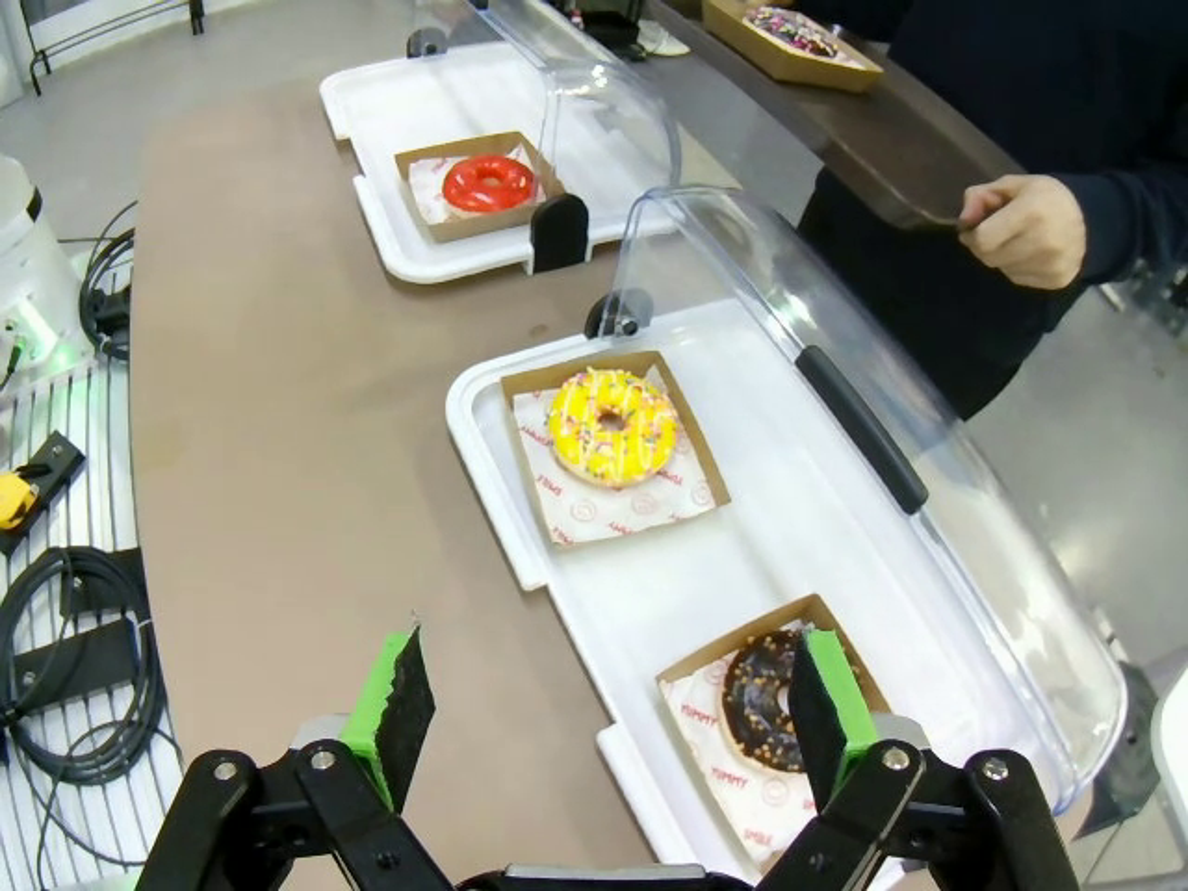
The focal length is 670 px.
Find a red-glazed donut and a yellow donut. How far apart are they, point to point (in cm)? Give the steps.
Red-glazed donut: pixel (485, 184), depth ≈ 60.9 cm
Yellow donut: pixel (613, 426), depth ≈ 47.9 cm
Gap in the image plane ≈ 27.1 cm
Depth gap = 60.9 - 47.9 = 13.0 cm
Distance = √(gap in the image plane² + depth gap²) = √(27.1² + 13.0²) = 30.1 cm
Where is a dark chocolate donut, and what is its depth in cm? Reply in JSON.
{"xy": [761, 669], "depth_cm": 38.5}
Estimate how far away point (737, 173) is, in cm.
229.9
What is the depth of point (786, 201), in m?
2.25
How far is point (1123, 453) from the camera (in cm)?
186.1
